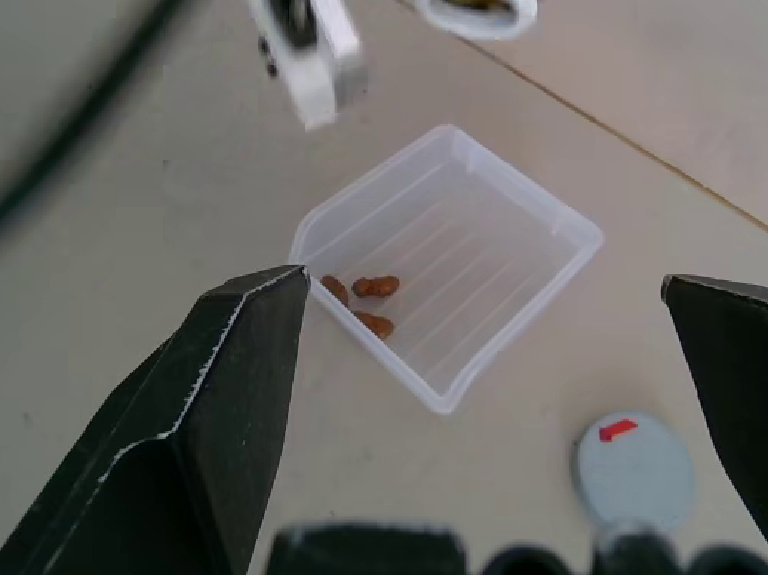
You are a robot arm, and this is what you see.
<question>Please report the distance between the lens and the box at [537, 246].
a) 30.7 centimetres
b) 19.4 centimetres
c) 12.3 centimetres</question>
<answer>a</answer>
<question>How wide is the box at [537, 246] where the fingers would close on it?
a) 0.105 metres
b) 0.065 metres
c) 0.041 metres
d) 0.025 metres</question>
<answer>a</answer>
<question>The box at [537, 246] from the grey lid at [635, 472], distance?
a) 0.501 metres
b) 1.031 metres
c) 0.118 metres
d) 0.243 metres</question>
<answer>c</answer>
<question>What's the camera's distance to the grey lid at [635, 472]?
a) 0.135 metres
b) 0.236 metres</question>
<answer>b</answer>
